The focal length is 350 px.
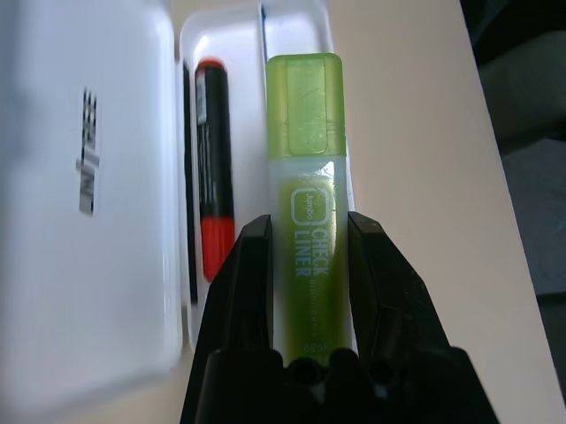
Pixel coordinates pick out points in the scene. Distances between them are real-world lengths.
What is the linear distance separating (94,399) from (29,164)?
92 mm

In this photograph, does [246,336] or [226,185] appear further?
[226,185]

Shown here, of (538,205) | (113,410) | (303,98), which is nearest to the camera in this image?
(303,98)

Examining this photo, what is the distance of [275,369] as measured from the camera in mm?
62

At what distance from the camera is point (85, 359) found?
132mm

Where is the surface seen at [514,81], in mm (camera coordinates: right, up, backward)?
(212, 120, -317)

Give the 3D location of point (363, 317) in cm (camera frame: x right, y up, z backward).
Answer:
(2.1, -2.7, -9.1)

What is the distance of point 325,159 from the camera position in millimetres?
110

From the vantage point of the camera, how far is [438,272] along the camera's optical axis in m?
0.182

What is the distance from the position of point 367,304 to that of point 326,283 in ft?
0.078

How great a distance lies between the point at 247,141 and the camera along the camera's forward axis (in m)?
0.204

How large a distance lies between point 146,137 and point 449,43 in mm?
185

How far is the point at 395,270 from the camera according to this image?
0.297 feet

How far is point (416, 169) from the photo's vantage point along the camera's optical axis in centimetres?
19.5

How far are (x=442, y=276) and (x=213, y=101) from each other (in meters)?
0.153

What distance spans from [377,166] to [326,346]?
11.9 centimetres

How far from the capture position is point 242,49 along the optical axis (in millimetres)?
217

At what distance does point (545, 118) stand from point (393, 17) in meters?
0.190

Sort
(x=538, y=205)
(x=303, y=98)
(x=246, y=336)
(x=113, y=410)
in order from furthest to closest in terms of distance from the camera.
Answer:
1. (x=538, y=205)
2. (x=113, y=410)
3. (x=303, y=98)
4. (x=246, y=336)

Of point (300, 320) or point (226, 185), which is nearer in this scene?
point (300, 320)

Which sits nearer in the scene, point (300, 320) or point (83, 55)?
point (300, 320)

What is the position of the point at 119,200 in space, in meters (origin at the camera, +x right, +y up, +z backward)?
(-0.073, 0.005, -0.156)

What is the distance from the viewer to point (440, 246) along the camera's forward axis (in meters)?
0.185
